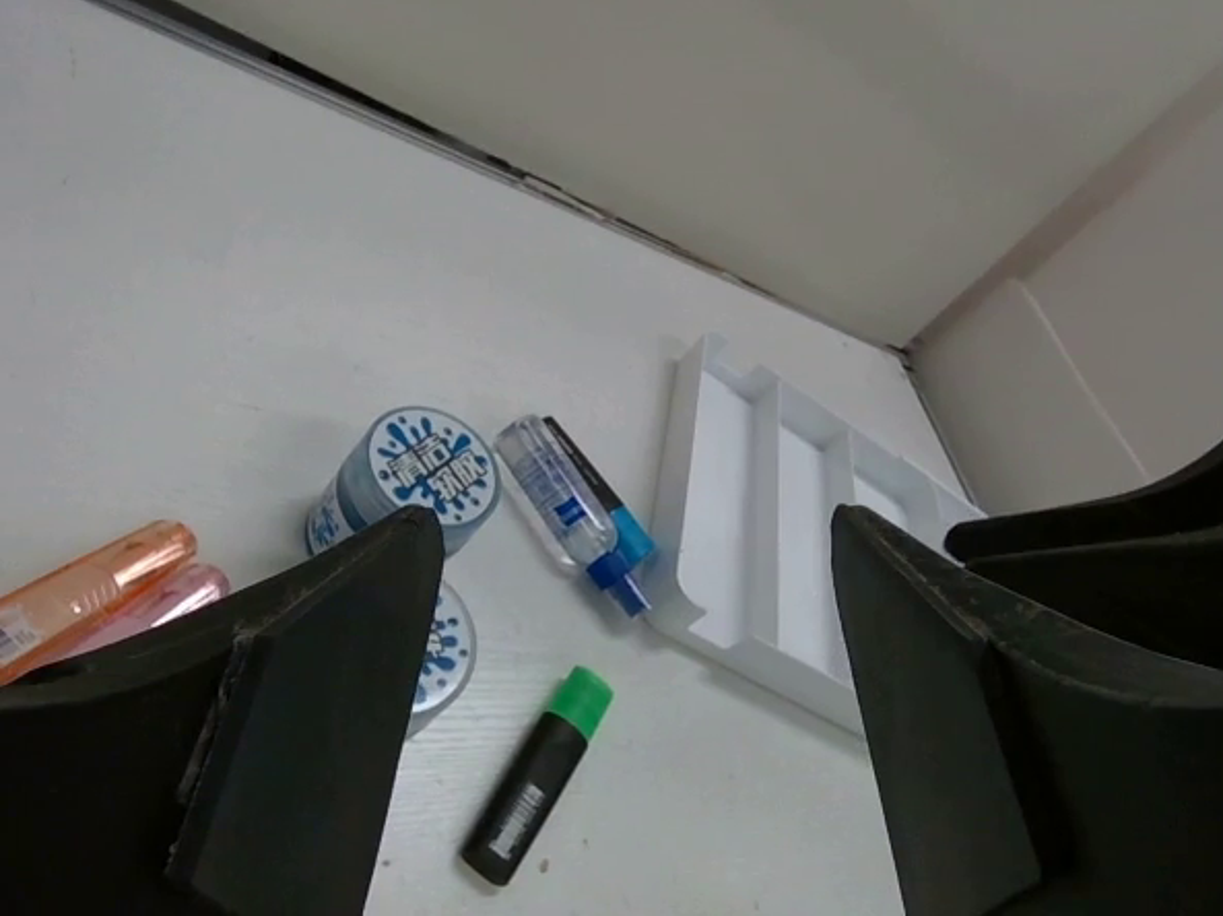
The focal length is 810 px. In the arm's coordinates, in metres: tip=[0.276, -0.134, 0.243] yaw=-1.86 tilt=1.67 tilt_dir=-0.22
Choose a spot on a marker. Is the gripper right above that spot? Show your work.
Marker: pixel (529, 791)
Going straight down, the gripper lands at: (249, 870)
Offset right in the picture ≈ 0.101 m
Offset up in the picture ≈ 0.048 m
Picture right, in the arm's axes = (cos(yaw), sin(yaw)) = (cos(-1.86), sin(-1.86)) = (-0.285, -0.958)
Picture up, in the arm's axes = (-sin(yaw), cos(yaw)) = (0.958, -0.285)
Move = offset right × picture right + offset up × picture up = 0.101 × (-0.285, -0.958) + 0.048 × (0.958, -0.285) = (0.017, -0.110) m
Goal = tip + move = (0.276, -0.134) + (0.017, -0.110) = (0.293, -0.244) m
Distance to move = √(0.017² + (-0.110)²) = 0.111 m
Lined up (within 0.02 m)? 0.111 ≥ 0.02, so no
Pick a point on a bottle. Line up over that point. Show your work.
Bottle: pixel (570, 512)
Going straight down, the gripper lands at: (249, 870)
Offset right in the picture ≈ 0.098 m
Offset up in the picture ≈ 0.194 m
Picture right, in the arm's axes = (cos(yaw), sin(yaw)) = (cos(-1.86), sin(-1.86)) = (-0.285, -0.958)
Picture up, in the arm's axes = (-sin(yaw), cos(yaw)) = (0.958, -0.285)
Move = offset right × picture right + offset up × picture up = 0.098 × (-0.285, -0.958) + 0.194 × (0.958, -0.285) = (0.158, -0.149) m
Goal = tip + move = (0.276, -0.134) + (0.158, -0.149) = (0.434, -0.283) m
Distance to move = √(0.158² + (-0.149)²) = 0.217 m
Lined up before moving (within 0.02 m)? 0.217 ≥ 0.02, so no
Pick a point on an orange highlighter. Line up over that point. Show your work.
Orange highlighter: pixel (48, 615)
Going straight down, the gripper lands at: (249, 870)
Offset right in the picture ≈ -0.094 m
Offset up in the picture ≈ 0.062 m
Picture right, in the arm's axes = (cos(yaw), sin(yaw)) = (cos(-1.86), sin(-1.86)) = (-0.285, -0.958)
Picture up, in the arm's axes = (-sin(yaw), cos(yaw)) = (0.958, -0.285)
Move = offset right × picture right + offset up × picture up = -0.094 × (-0.285, -0.958) + 0.062 × (0.958, -0.285) = (0.086, 0.072) m
Goal = tip + move = (0.276, -0.134) + (0.086, 0.072) = (0.362, -0.062) m
Distance to move = √(0.086² + 0.072²) = 0.112 m
Lined up before moving (within 0.02 m)? 0.112 ≥ 0.02, so no
